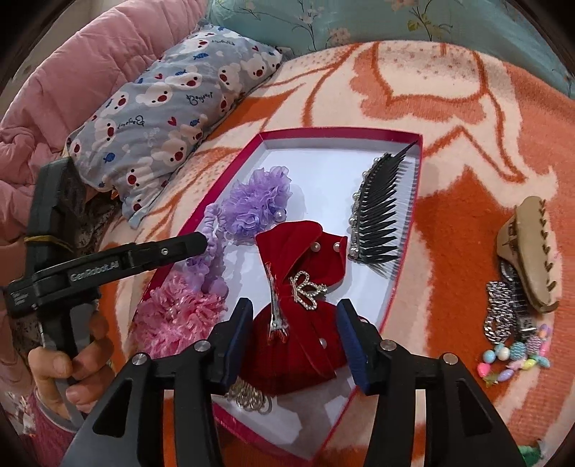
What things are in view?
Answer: There is a box holding a dark red bow, frilly scrunchies and a black toothed hair piece, with a printed pillow, more hair accessories and a patterned blanket around it.
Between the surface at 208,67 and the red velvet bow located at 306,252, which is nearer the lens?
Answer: The red velvet bow located at 306,252
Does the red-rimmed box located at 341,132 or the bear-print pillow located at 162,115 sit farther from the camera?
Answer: The bear-print pillow
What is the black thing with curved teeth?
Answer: It is a hair comb or clip.
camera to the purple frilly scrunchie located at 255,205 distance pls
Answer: 19.4cm
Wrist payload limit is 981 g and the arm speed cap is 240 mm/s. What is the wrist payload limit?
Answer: The wrist payload limit is 981 g.
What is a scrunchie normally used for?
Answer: Tying back hair
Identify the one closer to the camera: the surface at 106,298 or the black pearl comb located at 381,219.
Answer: The black pearl comb located at 381,219
